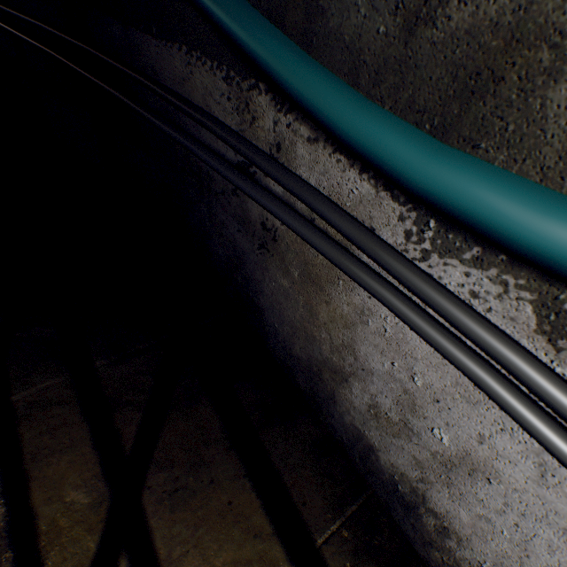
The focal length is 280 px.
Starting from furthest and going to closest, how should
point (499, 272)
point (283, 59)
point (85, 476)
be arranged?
1. point (85, 476)
2. point (283, 59)
3. point (499, 272)

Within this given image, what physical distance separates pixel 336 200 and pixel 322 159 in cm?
15

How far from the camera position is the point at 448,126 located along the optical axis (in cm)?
65

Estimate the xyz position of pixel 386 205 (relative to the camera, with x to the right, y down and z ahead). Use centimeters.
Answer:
(31, -23, 85)

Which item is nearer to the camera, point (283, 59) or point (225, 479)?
point (283, 59)

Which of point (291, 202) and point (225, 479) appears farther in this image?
point (225, 479)

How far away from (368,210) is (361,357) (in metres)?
0.60

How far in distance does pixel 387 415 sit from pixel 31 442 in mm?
1560

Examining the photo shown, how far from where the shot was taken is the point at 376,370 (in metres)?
1.12

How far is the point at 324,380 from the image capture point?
1.44 metres

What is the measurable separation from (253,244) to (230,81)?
0.72m

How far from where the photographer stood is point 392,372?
1.07m

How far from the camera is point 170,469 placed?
1299 millimetres

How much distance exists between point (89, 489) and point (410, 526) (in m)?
1.41

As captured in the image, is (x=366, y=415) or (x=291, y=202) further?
(x=366, y=415)

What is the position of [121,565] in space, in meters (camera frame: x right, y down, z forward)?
(-0.61, 1.06, 1.07)

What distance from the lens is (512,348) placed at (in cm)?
63

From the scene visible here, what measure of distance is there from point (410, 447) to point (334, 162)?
112cm

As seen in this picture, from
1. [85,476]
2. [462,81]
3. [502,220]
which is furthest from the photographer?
[85,476]

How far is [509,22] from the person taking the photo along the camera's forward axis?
0.52 m

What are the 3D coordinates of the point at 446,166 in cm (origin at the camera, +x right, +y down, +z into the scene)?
(32, -23, 57)

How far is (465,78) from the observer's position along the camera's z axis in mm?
597

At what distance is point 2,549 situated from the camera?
3.38 ft
